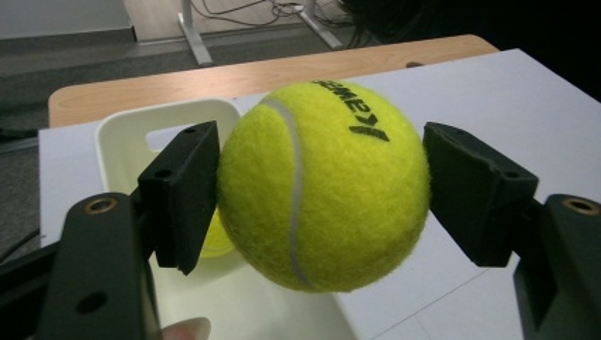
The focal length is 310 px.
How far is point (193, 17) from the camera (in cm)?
187.2
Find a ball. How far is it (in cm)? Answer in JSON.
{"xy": [322, 186], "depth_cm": 6.5}
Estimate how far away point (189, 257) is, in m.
0.077
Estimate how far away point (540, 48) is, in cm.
115.0
